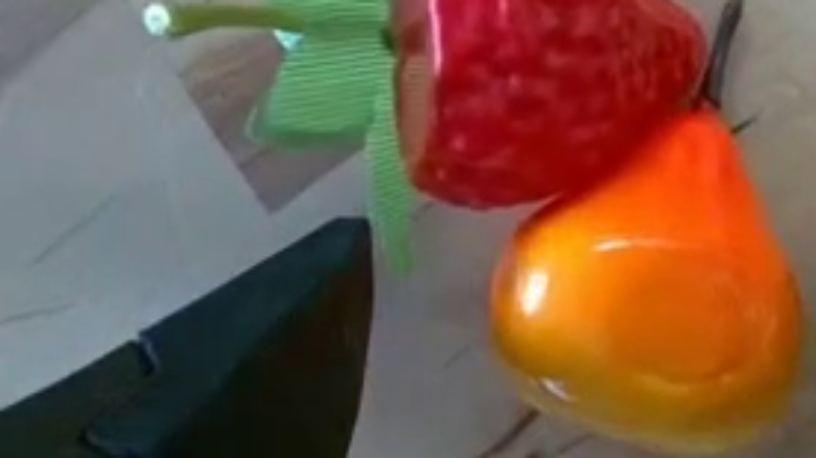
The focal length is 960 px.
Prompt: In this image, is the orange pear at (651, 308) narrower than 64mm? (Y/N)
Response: Y.

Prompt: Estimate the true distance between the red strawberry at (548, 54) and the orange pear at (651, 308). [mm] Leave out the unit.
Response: 24

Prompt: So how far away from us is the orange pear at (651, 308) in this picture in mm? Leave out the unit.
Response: 83

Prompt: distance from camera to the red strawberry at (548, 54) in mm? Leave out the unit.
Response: 87

